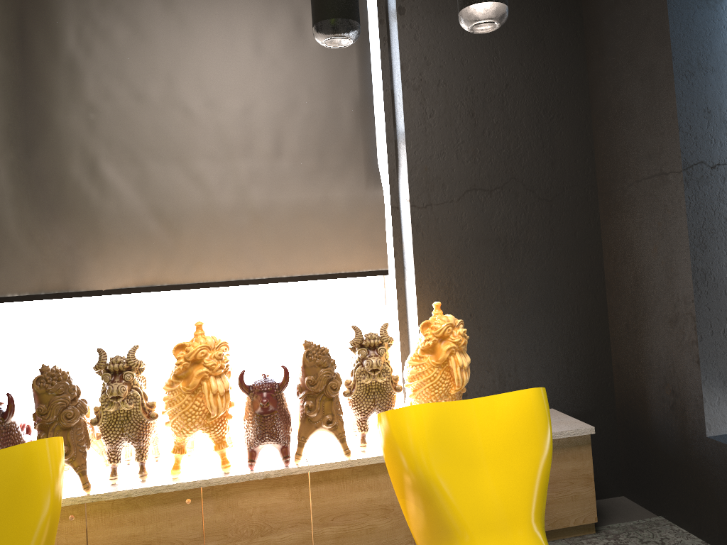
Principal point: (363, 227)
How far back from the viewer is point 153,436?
2.85 m

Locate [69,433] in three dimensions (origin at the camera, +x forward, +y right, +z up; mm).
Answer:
(2520, -1178, -828)

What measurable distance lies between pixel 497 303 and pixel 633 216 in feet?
2.74

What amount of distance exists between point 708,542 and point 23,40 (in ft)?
13.3

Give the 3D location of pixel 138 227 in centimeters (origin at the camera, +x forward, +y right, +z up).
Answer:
(322, -115, 0)

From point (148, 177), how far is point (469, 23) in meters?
27.9

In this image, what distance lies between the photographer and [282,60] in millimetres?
3445

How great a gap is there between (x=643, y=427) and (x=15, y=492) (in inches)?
113

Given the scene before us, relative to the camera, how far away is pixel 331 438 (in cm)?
308

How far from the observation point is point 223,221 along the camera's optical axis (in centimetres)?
332

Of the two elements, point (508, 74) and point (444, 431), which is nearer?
point (444, 431)

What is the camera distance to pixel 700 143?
2.91m

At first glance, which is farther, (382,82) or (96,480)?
(382,82)

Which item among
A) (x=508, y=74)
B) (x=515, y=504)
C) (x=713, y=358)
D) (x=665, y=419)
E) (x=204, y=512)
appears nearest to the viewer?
(x=515, y=504)

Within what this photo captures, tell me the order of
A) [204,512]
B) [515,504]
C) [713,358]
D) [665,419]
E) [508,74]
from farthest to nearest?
[508,74] → [665,419] → [713,358] → [204,512] → [515,504]

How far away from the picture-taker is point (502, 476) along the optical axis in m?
2.18

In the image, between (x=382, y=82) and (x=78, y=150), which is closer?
(x=78, y=150)

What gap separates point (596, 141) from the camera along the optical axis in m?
3.53

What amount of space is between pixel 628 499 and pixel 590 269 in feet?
4.15

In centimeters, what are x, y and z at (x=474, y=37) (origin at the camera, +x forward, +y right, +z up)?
(345, 61, 104)

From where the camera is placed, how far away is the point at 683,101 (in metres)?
2.91

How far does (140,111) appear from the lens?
3267 mm

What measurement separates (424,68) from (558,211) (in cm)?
108
